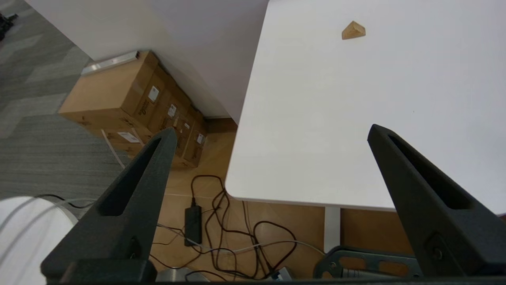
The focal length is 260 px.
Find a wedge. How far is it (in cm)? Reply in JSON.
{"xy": [352, 31], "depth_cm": 53.4}
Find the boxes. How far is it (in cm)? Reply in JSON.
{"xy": [130, 102], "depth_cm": 100.5}
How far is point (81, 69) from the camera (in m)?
2.691
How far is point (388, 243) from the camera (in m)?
1.005
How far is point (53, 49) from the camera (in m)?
3.218
